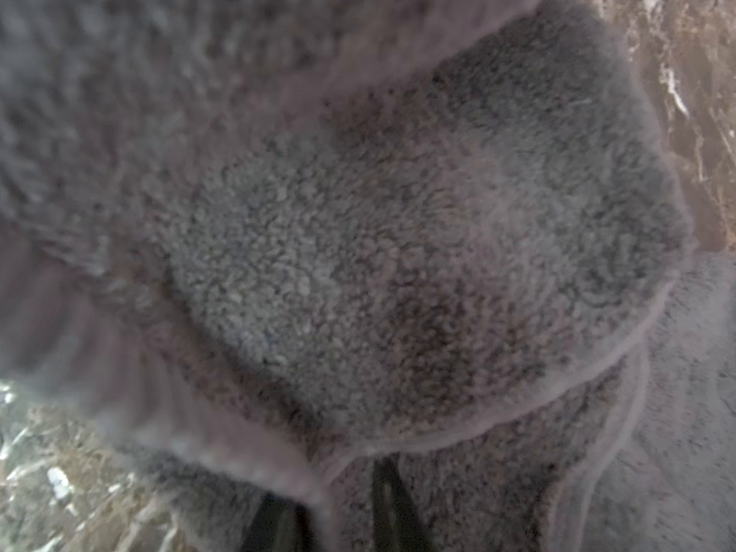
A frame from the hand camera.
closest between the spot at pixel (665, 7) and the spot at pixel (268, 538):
The spot at pixel (268, 538)
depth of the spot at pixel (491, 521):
4 inches
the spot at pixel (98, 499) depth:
4 inches
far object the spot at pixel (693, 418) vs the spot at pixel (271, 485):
The spot at pixel (693, 418)
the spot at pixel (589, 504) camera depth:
5 inches
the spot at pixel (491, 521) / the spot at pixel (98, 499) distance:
4 inches
